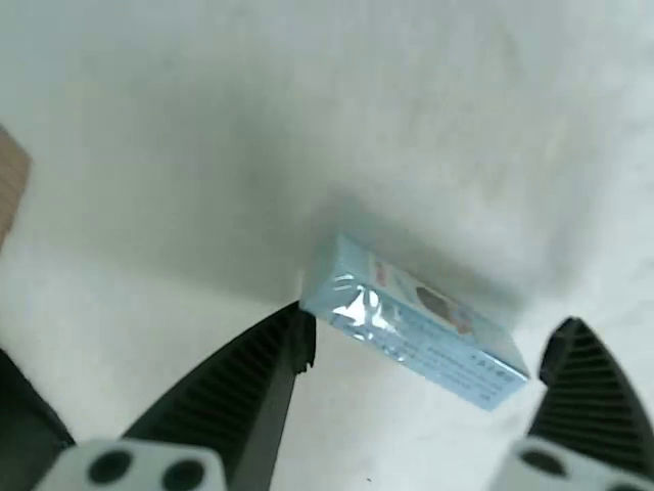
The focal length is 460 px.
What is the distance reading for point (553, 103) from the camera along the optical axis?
100mm

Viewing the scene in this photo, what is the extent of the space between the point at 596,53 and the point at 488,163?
0.030 metres

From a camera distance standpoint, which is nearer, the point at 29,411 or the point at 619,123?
the point at 619,123

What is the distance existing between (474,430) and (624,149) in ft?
0.322

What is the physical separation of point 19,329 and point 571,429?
5.89 inches

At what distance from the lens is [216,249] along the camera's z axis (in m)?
0.120

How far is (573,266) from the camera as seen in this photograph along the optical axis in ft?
0.391

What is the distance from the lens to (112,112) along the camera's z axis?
10.5 cm

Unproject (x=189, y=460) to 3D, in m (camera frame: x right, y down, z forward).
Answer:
(-0.024, 0.035, 0.075)

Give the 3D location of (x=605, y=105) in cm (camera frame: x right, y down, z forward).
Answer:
(5.8, -3.0, 10.0)

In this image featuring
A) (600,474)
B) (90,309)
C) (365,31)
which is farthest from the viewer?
(90,309)

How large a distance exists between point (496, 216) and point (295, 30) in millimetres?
63

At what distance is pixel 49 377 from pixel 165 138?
0.097m

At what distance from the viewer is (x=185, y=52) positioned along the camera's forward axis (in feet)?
0.321

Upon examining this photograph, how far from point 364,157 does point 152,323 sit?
0.262ft

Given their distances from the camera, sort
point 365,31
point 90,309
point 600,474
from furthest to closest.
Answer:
point 90,309 → point 365,31 → point 600,474

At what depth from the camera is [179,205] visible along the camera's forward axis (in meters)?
0.114

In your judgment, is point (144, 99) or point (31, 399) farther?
point (31, 399)

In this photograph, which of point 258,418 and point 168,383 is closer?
point 258,418

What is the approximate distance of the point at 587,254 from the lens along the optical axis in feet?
0.383

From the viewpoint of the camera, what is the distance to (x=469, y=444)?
157 millimetres

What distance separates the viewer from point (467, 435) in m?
0.155

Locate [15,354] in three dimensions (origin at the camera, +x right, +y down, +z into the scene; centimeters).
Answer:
(-10.1, 3.4, 14.5)
